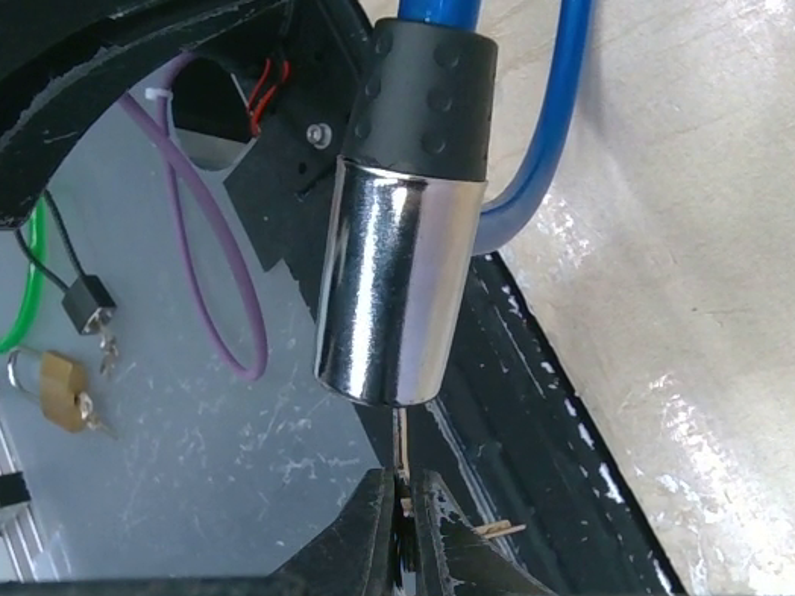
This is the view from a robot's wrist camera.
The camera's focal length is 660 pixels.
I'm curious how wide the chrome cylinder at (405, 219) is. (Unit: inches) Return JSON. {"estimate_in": 0.9}
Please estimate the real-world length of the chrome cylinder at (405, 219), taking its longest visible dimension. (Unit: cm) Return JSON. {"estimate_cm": 3.8}
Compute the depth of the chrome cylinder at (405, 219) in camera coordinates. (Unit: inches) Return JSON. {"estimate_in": 4.0}
